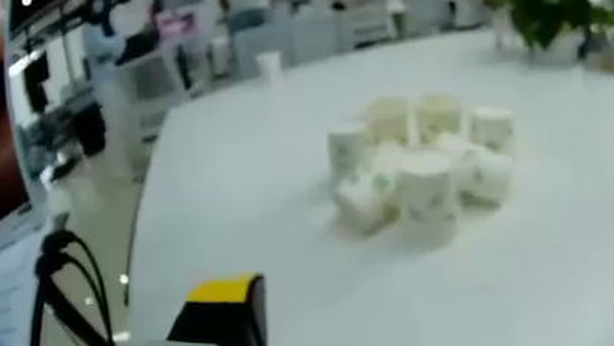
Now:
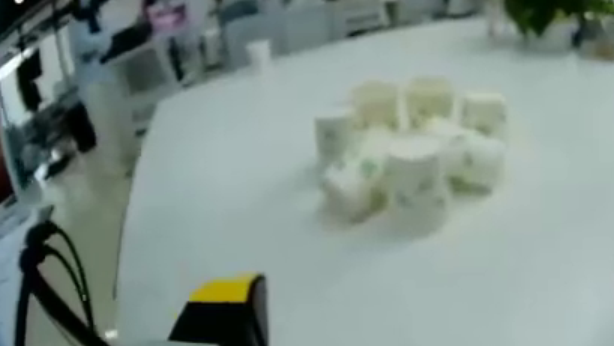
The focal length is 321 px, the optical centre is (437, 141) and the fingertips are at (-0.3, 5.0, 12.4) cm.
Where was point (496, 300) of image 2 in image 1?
[504, 310]
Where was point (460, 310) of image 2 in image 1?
[469, 320]
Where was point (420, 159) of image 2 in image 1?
[432, 175]
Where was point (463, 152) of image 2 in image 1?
[473, 168]
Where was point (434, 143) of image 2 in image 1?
[445, 159]
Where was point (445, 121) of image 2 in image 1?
[454, 136]
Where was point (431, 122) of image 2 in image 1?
[441, 138]
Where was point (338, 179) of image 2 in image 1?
[351, 193]
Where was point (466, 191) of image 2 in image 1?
[475, 205]
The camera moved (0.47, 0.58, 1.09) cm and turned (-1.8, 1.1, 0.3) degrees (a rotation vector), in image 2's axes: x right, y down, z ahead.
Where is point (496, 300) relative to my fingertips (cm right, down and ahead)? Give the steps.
Same point in image 1: (504, 310)
Lens distortion: too large to triangulate
Depth ≈ 23.5 cm
Right of the camera ≈ 4.8 cm
Down from the camera ≈ 12.9 cm
Offset = (right, down, depth) - fingertips = (4.8, 12.9, 23.5) - (-0.3, 5.0, 12.4) = (5.1, 7.9, 11.1) cm
Would the fingertips close on that exact spot? no
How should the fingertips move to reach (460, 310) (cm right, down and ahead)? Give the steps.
Same point in image 1: (469, 320)
Lens distortion: too large to triangulate
Depth ≈ 22.8 cm
Right of the camera ≈ 1.8 cm
Down from the camera ≈ 13.3 cm
Offset = (right, down, depth) - fingertips = (1.8, 13.3, 22.8) - (-0.3, 5.0, 12.4) = (2.1, 8.3, 10.4) cm
Would the fingertips close on that exact spot? no
